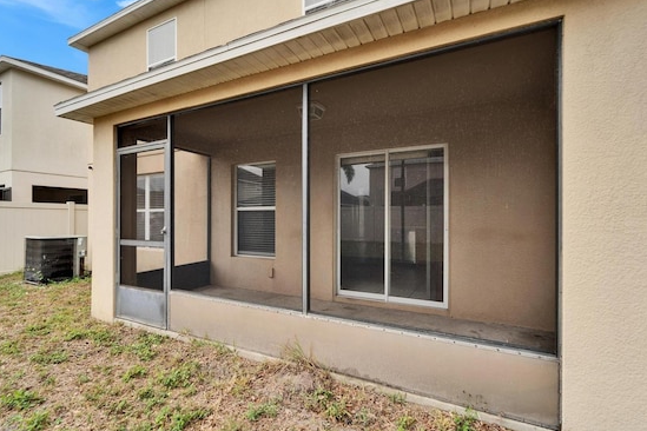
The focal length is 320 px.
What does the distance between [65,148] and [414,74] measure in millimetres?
11565

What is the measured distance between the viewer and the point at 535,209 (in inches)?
146

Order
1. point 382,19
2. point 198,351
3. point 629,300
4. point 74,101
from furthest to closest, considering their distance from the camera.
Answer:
point 74,101 → point 198,351 → point 382,19 → point 629,300

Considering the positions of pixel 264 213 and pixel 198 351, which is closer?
pixel 198 351

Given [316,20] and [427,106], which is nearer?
[316,20]

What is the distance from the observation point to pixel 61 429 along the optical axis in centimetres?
231

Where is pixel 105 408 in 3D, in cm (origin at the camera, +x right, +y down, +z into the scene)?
(-177, 157, 256)

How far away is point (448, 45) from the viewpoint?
2404mm

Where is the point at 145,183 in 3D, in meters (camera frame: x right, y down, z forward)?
(-2.82, -0.51, 5.04)

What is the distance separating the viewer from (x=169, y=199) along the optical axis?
158 inches

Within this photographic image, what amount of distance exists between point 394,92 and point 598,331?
2834 mm

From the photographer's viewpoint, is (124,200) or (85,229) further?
(85,229)

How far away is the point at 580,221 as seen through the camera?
2034 millimetres

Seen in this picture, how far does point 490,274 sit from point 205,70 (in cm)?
397

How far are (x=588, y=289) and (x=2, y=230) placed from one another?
11141 millimetres

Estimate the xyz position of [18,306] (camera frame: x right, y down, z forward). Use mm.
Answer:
(-5019, 1504, 5202)

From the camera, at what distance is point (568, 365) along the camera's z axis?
6.68 ft

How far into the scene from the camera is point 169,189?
4.03 meters

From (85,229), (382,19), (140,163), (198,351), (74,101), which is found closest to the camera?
(382,19)

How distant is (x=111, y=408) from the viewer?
2553mm

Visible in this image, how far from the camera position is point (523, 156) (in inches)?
148

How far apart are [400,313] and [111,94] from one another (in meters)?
4.49

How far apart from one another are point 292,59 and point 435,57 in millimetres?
1255
